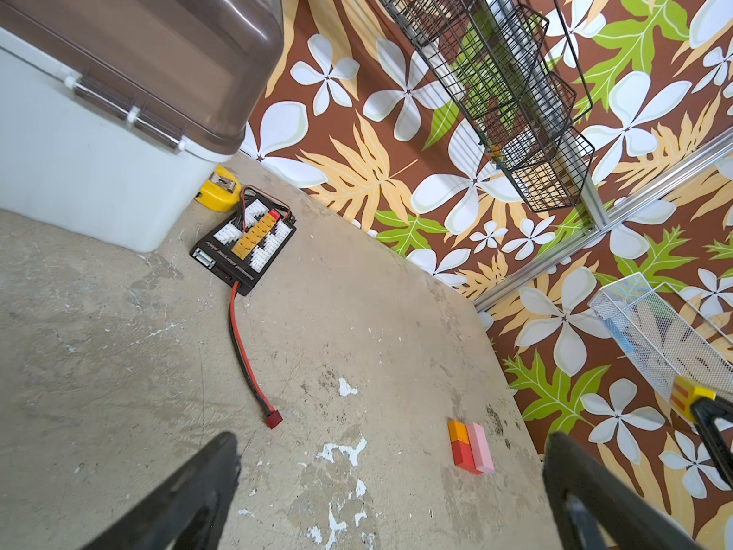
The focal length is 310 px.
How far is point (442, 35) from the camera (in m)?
0.451
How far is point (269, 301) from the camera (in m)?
0.359
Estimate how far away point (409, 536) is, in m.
0.330
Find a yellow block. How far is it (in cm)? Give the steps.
Pixel: (688, 391)
Edge pixels: (681, 415), (696, 383)
Span in pixels = sqrt((696 - 681)**2 + (415 - 383)**2) = 35 px
Real span ~ 3.0 cm
Depth = focal length * real span / span in pixels = 310 * 3.0 / 35 = 26.6 cm
